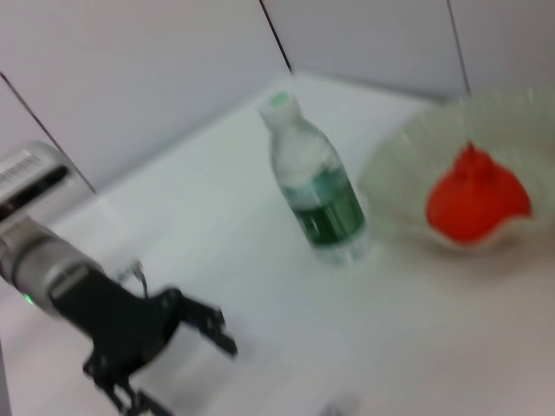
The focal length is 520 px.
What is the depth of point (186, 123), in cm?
90.5
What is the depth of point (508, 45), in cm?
52.6
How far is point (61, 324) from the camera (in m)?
0.615
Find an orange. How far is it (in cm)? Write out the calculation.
Pixel: (477, 198)
Edge pixels: (452, 240), (506, 169)
Size in pixels = √((506 - 452)² + (240 - 169)²) = 89 px
Physical size ≈ 7.7 cm
Depth = focal length · physical size / size in pixels = 520 · 7.7 / 89 = 45.0 cm
